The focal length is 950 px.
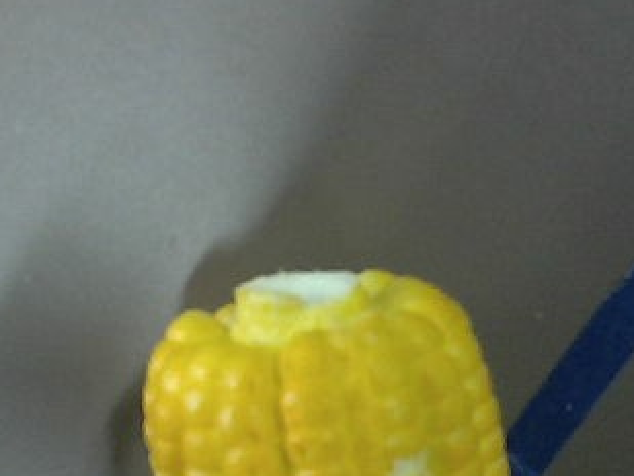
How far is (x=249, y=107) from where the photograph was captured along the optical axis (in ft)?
0.52

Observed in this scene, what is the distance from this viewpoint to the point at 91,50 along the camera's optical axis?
0.510 ft

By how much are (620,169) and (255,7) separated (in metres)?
0.07

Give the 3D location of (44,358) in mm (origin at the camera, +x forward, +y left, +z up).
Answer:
(165, 48, -21)

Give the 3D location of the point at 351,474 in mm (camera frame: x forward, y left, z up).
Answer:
(121, -4, -30)

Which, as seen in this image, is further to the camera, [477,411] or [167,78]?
[167,78]

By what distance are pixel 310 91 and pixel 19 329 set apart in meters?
0.07

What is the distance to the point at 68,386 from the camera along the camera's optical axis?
0.544 ft

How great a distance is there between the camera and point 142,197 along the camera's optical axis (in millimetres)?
160

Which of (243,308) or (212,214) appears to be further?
(212,214)

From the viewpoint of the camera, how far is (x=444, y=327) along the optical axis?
0.13 metres

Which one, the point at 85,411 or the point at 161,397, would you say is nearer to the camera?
the point at 161,397

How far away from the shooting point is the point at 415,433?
123mm

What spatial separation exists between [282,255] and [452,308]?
0.125ft

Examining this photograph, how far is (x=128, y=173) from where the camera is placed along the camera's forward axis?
0.16 m

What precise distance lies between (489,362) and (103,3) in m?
0.09

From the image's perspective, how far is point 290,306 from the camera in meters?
0.13

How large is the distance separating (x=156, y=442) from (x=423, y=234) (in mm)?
59

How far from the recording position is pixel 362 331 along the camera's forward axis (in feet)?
0.41

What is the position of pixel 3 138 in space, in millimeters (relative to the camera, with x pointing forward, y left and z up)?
(157, 52, 17)
